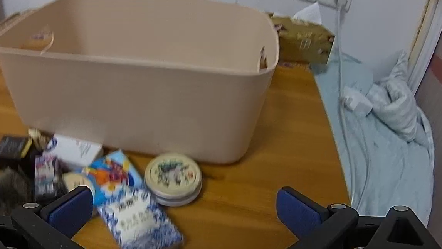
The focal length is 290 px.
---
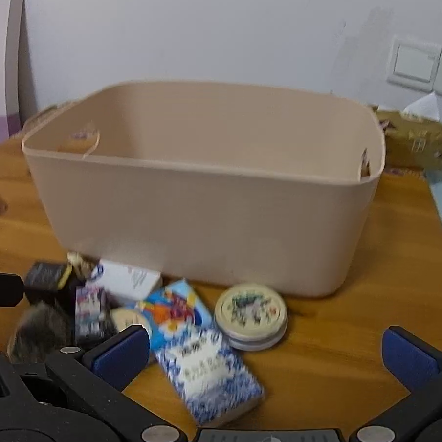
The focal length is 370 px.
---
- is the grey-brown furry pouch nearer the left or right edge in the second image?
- left
